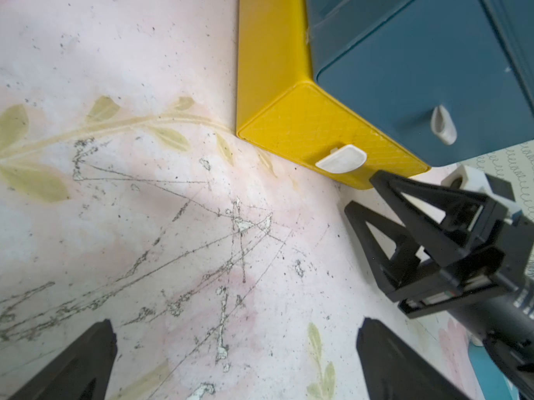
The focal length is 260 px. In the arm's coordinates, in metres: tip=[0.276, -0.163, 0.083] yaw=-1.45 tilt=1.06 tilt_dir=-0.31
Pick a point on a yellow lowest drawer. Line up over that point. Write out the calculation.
Yellow lowest drawer: pixel (292, 119)
Spot straight below the gripper: (167, 332)
Offset right in the image ≈ 0.057 m
Offset up in the image ≈ 0.126 m
Image right, in the arm's axes = (cos(yaw), sin(yaw)) = (cos(-1.45), sin(-1.45)) = (0.121, -0.993)
Image up, in the arm's axes = (-sin(yaw), cos(yaw)) = (0.993, 0.121)
Move = offset right · image right + offset up · image up = 0.057 · (0.121, -0.993) + 0.126 · (0.993, 0.121) = (0.132, -0.041) m
Goal = tip + move = (0.276, -0.163) + (0.132, -0.041) = (0.408, -0.204) m
Length of the move = √(0.132² + (-0.041)²) = 0.138 m
Lined up already (within 0.02 m)? 0.138 ≥ 0.02, so no
